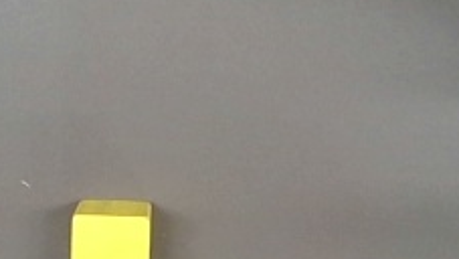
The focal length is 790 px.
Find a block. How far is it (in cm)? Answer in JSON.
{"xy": [110, 229], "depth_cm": 49.5}
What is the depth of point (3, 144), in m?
0.536
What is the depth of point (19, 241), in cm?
54.8
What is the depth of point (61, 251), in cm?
55.0
